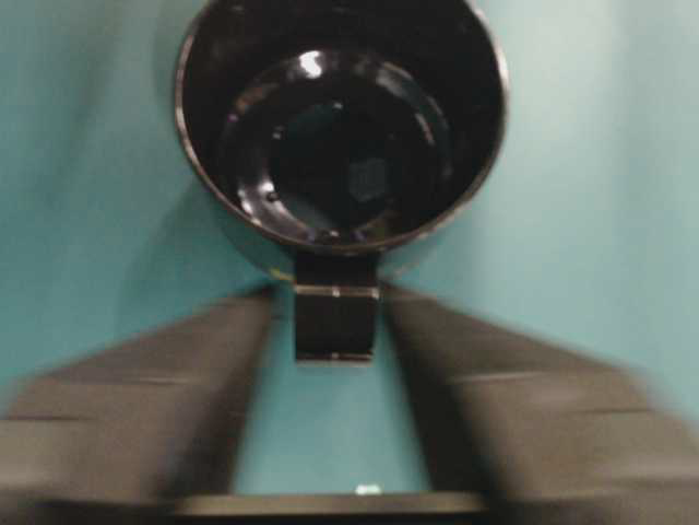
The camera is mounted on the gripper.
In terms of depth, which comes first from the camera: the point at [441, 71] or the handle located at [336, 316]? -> The handle located at [336, 316].
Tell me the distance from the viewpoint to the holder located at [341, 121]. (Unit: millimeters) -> About 195 millimeters.
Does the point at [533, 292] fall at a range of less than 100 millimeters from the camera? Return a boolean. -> False
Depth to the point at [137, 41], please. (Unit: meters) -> About 0.221 meters.
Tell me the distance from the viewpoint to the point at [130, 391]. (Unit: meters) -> About 0.092 meters.
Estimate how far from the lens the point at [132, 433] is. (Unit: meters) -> About 0.088 meters.
